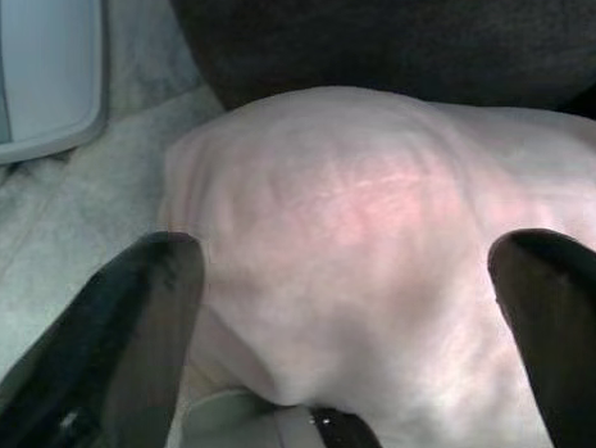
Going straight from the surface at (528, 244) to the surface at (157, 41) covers 0.50 m.
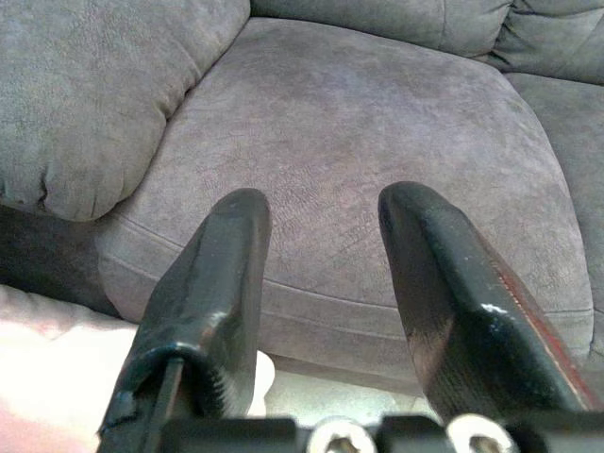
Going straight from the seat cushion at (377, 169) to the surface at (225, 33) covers 0.30 m.
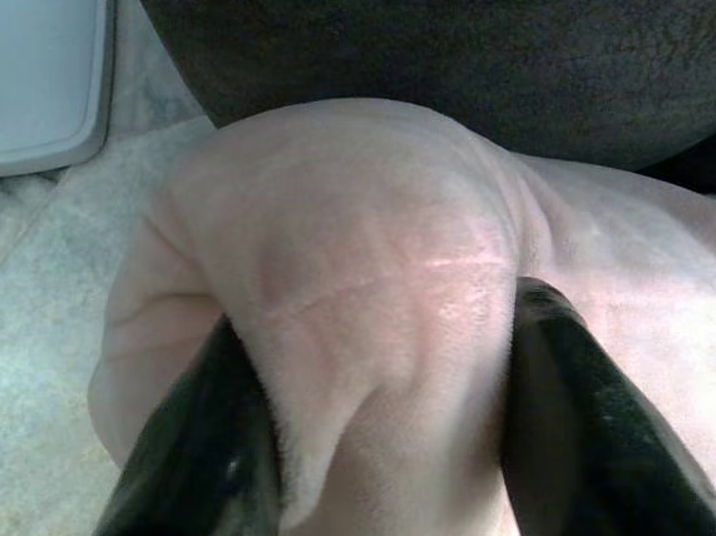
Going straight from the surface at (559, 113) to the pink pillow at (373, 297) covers 0.14 m.
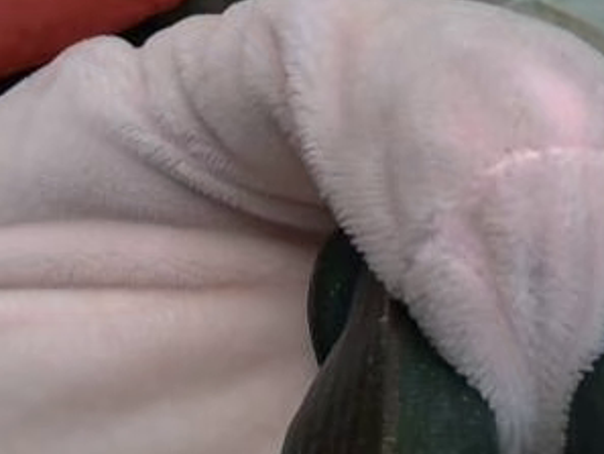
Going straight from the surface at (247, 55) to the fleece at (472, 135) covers 0.04 m.
